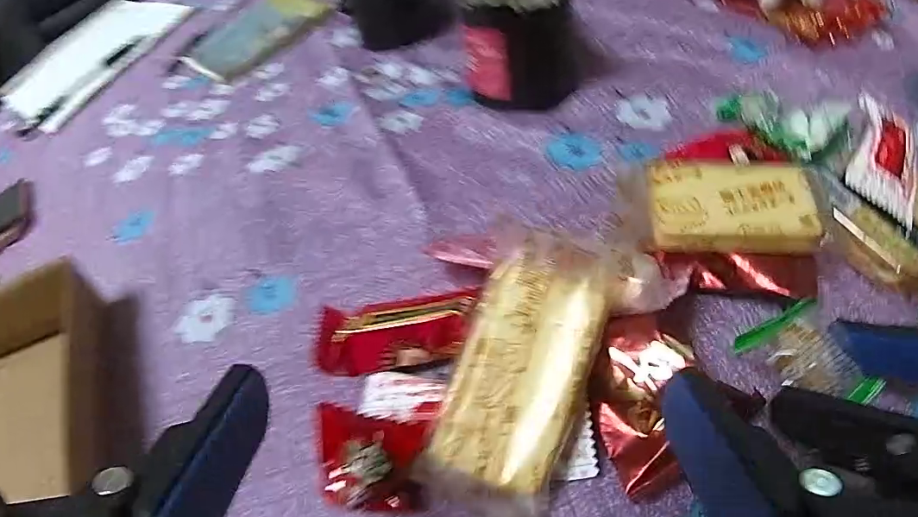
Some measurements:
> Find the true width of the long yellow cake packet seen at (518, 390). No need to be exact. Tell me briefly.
The long yellow cake packet seen at (518, 390) measures 4cm across.
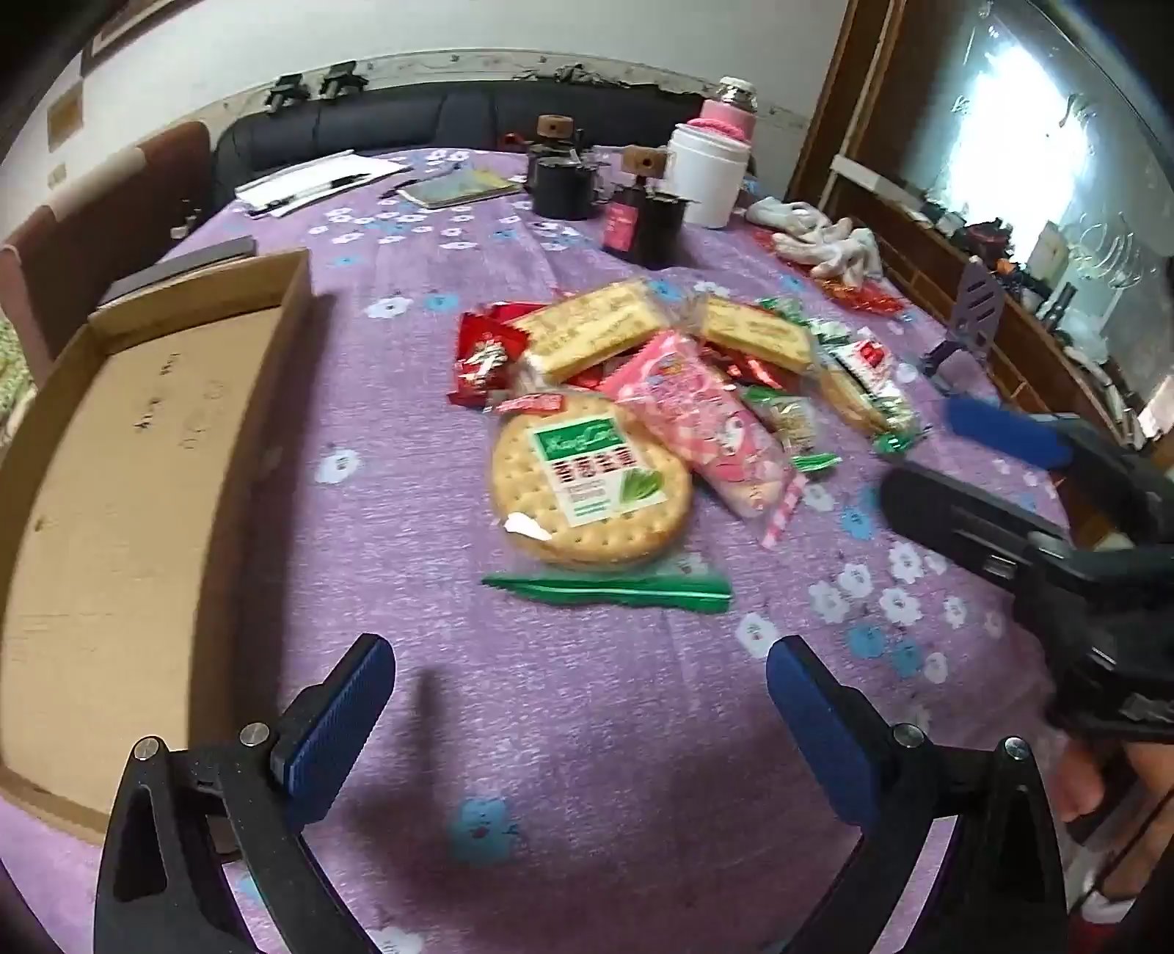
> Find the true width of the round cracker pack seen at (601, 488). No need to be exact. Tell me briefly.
The round cracker pack seen at (601, 488) measures 7cm across.
